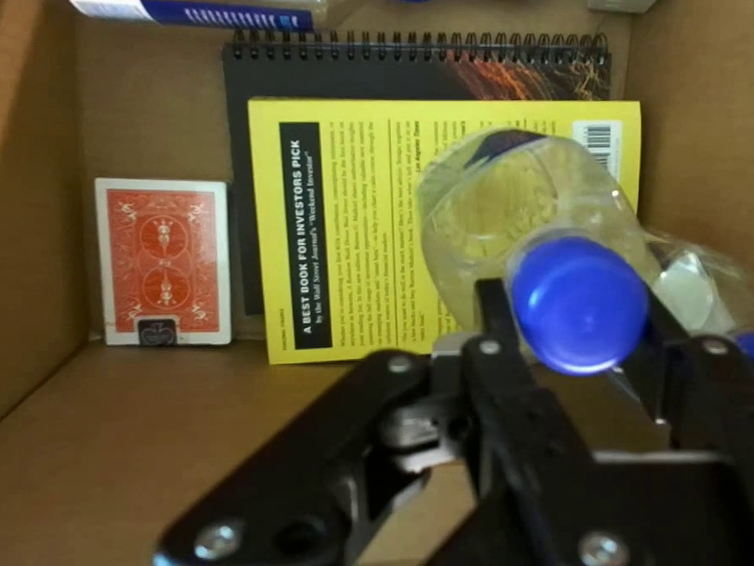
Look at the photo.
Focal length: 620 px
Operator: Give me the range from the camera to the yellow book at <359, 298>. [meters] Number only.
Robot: 0.333
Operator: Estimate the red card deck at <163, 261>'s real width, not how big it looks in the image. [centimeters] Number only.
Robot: 6.6
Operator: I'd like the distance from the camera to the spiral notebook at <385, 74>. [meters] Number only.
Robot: 0.341
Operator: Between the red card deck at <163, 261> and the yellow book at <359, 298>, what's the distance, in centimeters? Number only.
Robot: 10.8
